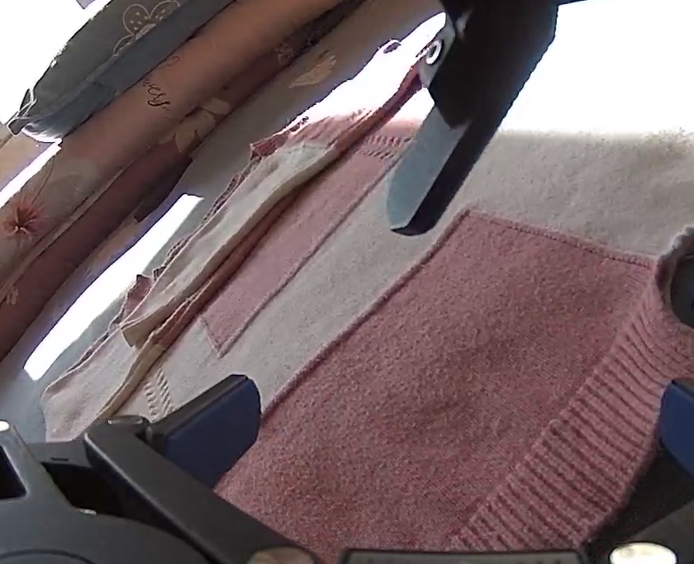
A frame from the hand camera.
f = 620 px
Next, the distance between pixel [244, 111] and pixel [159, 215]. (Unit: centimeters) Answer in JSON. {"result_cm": 26.6}
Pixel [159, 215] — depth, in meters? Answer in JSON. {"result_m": 0.844}
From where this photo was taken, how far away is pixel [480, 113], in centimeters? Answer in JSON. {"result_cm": 11.0}
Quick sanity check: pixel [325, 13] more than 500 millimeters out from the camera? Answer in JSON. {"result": true}
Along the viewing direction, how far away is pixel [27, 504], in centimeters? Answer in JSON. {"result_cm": 7.5}
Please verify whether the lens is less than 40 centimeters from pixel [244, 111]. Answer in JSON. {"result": false}
